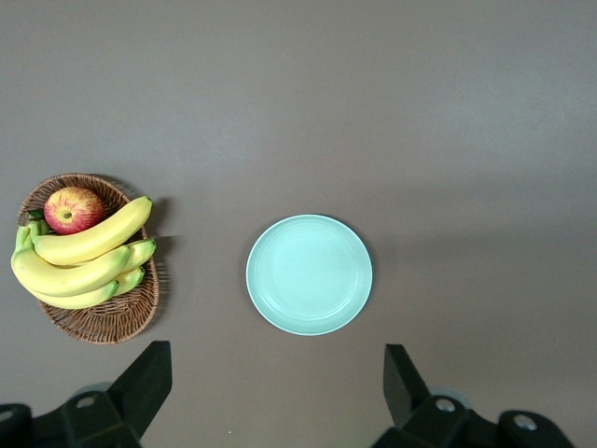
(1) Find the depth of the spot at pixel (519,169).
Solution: It's roughly 556 millimetres from the lens.
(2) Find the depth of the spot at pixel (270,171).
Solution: It's roughly 567 millimetres from the lens.
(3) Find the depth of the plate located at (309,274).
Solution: It's roughly 591 millimetres from the lens.
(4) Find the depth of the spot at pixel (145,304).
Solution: It's roughly 591 millimetres from the lens.
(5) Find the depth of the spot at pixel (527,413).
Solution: It's roughly 100 millimetres from the lens.
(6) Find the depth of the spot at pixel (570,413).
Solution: It's roughly 623 millimetres from the lens.
